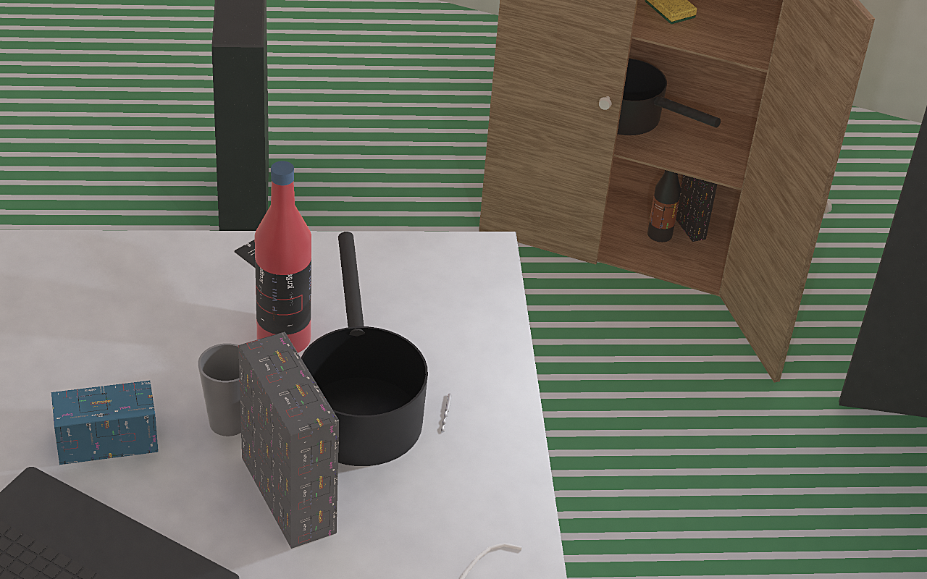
**How distant is the cup at (221, 388) from the box at (104, 422) in feet?**
0.5

**How distant is the bottle at (283, 264) from point (328, 466) in feet?**
1.1

**How distant is point (132, 425) from point (371, 337) in feet?**
1.1

**How distant is point (328, 389) from point (339, 239) in feet?**
0.7

**How distant is point (224, 299) from point (369, 221) in feet?**
5.2

**how far away is point (224, 299) from the camera in this shot
Report lengths in feet.**
8.1

